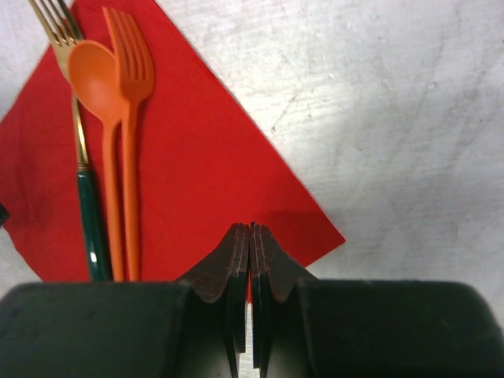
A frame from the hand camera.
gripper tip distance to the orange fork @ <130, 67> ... 102 mm
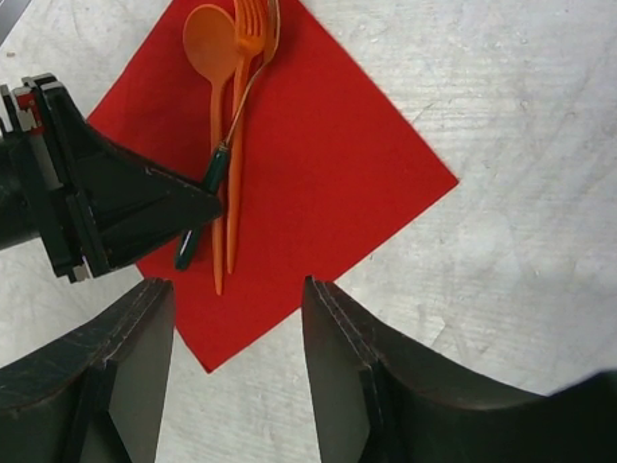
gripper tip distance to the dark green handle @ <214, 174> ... 173 mm
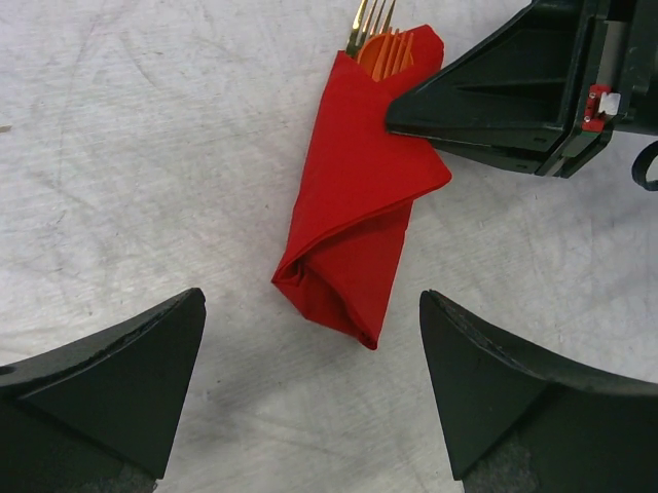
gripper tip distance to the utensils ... 190 mm
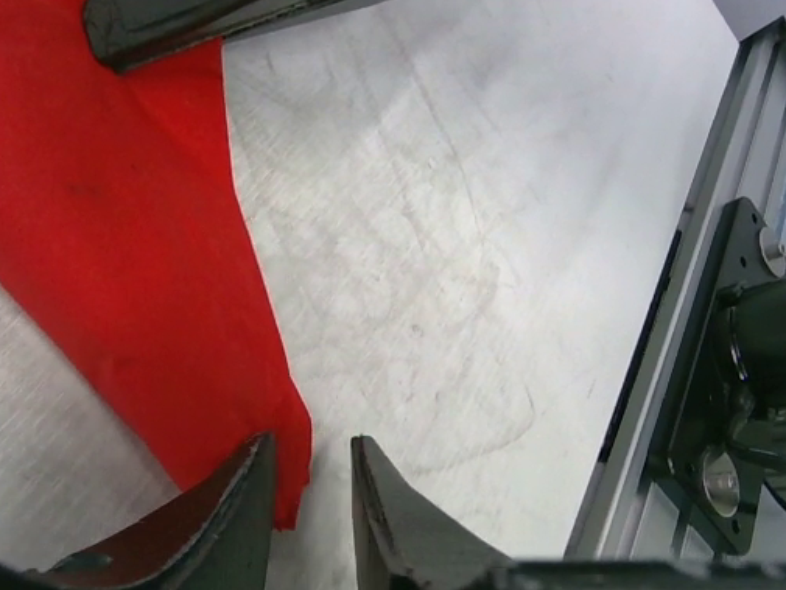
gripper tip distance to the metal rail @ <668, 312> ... 216 mm
